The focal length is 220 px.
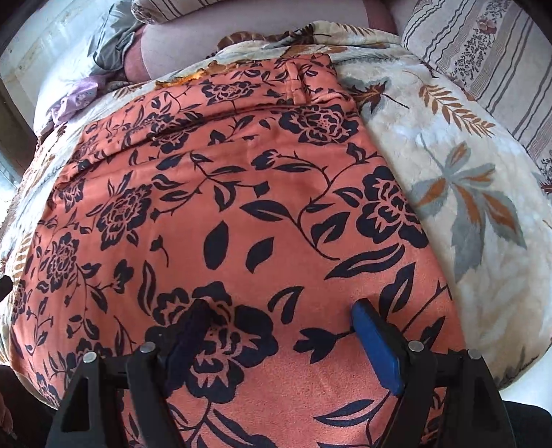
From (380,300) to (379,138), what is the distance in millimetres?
157

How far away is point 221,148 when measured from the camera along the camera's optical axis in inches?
7.35

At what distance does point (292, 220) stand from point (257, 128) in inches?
4.26

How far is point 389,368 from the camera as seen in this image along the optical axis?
6.2 centimetres

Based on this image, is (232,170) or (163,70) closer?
(232,170)

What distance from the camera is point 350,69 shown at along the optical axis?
28.5cm

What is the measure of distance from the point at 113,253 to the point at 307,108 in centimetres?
23.3

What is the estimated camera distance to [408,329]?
0.319 feet

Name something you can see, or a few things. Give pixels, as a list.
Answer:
- striped cushion (493, 50)

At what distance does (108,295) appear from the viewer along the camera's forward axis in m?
0.128

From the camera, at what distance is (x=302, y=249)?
0.131 meters

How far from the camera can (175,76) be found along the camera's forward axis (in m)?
0.413

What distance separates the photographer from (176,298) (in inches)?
4.83

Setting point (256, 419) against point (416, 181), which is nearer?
point (256, 419)

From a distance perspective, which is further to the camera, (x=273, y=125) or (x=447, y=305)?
(x=273, y=125)

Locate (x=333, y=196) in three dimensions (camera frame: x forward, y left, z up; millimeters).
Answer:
(155, -41, 20)

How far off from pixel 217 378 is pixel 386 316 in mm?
99

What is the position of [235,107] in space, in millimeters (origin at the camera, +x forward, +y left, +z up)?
(228, 46, 135)
